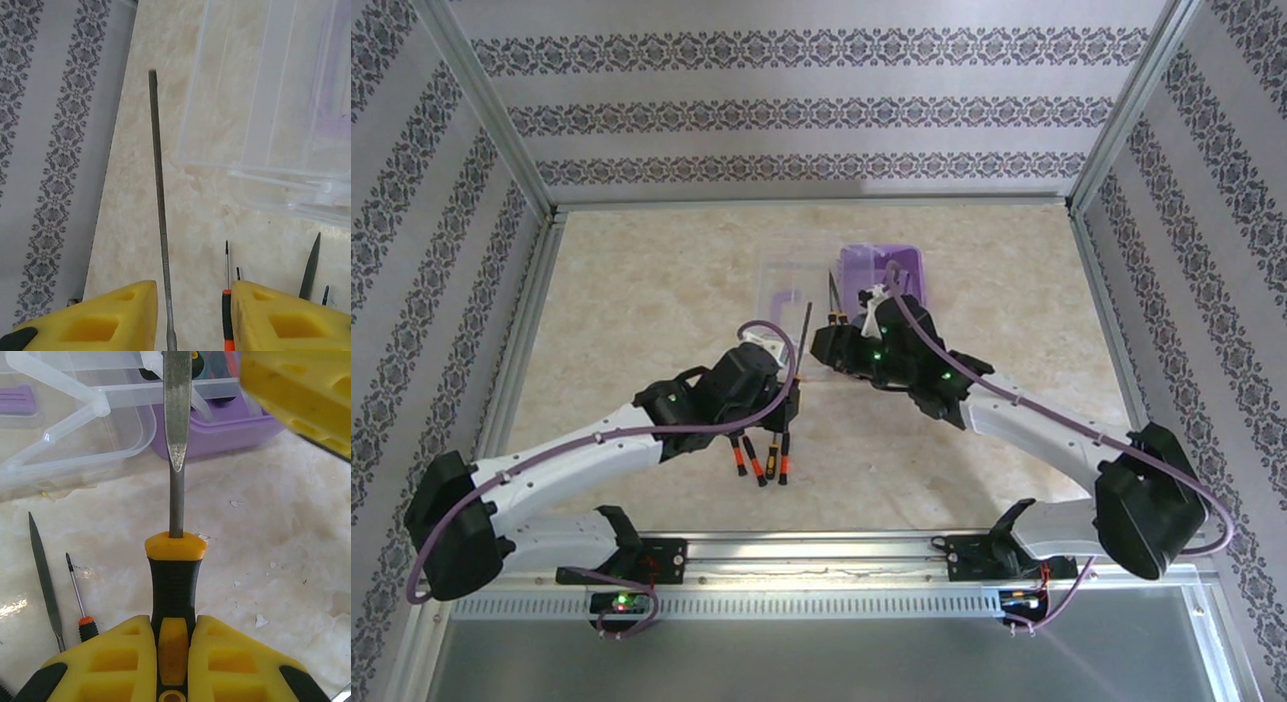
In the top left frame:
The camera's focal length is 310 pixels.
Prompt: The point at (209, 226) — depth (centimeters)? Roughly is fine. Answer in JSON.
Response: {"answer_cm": 36}

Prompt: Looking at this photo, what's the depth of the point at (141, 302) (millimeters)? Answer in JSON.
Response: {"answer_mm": 75}

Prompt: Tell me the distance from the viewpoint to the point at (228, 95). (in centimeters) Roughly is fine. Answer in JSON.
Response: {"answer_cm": 37}

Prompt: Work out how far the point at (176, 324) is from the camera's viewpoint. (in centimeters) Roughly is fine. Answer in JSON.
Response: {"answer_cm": 37}

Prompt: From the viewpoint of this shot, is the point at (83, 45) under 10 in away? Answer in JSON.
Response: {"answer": false}

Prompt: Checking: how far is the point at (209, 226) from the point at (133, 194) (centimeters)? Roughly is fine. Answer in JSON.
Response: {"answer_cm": 21}

